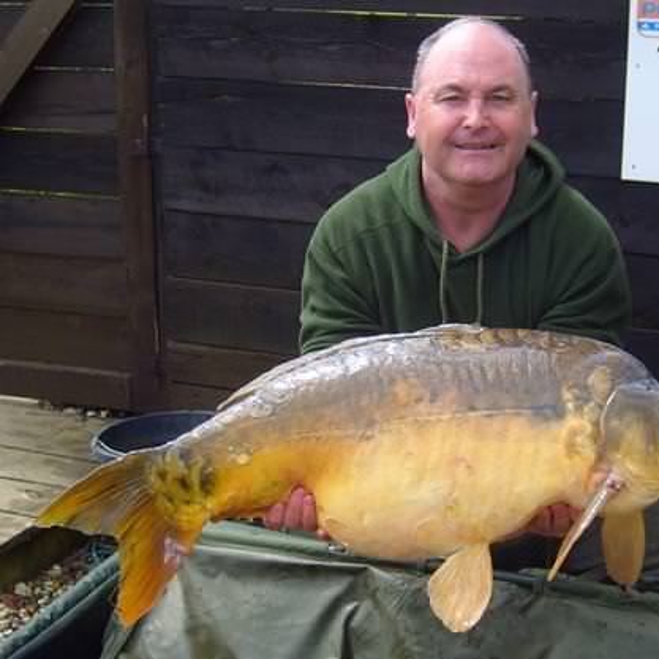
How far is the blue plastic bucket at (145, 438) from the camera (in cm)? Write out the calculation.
Edge pixels: (92, 449), (213, 413)
Physical span ≈ 39.1 cm
Apparent span = √((213 - 92)² + (449 - 413)²) = 126 px
Focal length ≈ 1180 px
Depth = focal length × physical span / apparent span = 1180 × 39.1 / 126 = 366.2 cm
